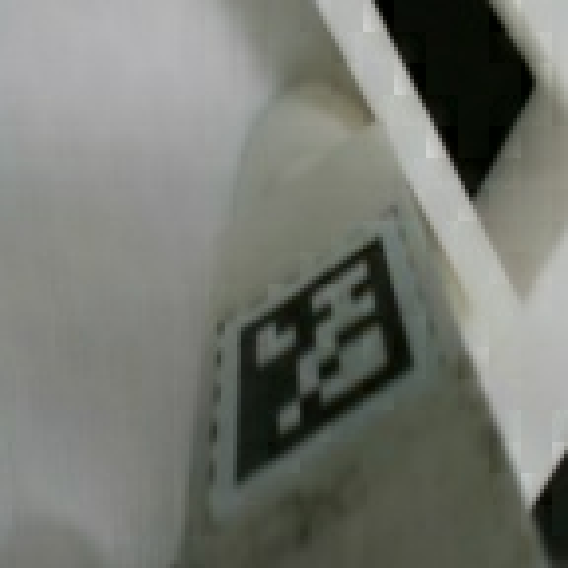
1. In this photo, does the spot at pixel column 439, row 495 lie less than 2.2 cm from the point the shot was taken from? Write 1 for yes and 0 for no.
0
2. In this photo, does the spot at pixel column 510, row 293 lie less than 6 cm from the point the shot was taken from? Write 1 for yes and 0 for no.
0
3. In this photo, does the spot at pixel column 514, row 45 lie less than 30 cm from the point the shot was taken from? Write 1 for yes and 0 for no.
1
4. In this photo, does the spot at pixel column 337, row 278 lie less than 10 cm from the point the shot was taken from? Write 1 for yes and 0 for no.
1
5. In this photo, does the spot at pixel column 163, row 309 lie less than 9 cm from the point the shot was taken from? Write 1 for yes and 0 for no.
0
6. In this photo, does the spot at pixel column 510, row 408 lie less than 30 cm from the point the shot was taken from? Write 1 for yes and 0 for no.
1
